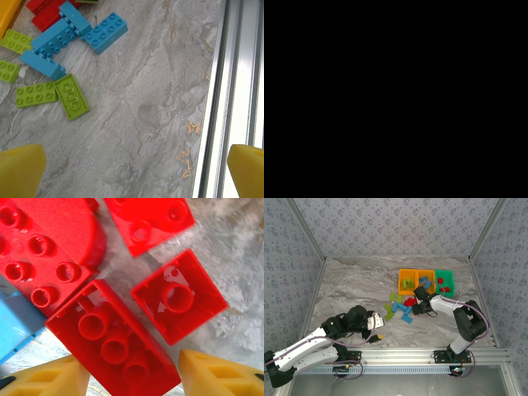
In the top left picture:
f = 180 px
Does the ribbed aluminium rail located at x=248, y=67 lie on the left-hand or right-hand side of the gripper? Looks like right.
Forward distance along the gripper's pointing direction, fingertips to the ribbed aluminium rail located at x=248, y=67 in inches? 7.0 inches forward.
